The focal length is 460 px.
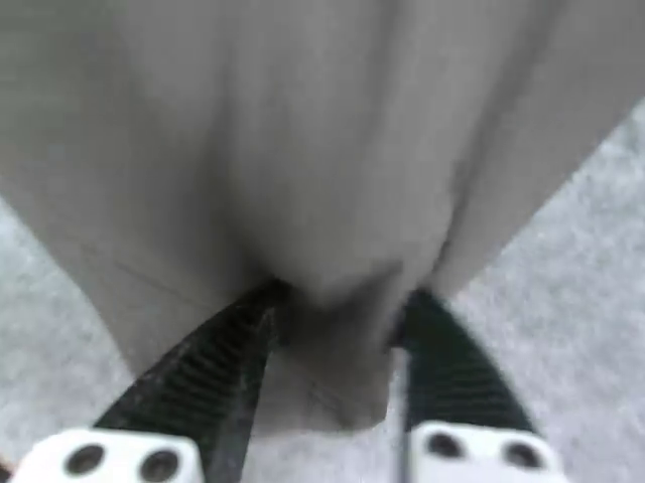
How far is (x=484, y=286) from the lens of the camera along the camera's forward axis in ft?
0.437

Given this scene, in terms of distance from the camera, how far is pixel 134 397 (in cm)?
8.6

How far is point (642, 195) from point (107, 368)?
0.555ft

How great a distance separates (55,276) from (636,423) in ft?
0.648

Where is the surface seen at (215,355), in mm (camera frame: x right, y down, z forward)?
(-22, 26, 101)

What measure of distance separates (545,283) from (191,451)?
10.5cm

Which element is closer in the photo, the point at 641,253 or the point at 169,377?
the point at 169,377

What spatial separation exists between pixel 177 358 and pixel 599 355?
0.127 meters

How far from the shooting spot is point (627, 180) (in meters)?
0.114

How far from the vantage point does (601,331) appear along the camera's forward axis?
13.8cm

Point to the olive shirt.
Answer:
(302, 140)

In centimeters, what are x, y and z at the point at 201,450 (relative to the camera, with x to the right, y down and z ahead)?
(-2.0, 3.7, 7.9)

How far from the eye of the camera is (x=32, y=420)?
17.2cm

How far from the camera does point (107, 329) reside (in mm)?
149

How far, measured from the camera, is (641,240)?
0.402 feet

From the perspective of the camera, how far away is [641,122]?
0.107m

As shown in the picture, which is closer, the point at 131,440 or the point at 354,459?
the point at 131,440

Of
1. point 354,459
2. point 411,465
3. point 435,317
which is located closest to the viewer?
point 411,465
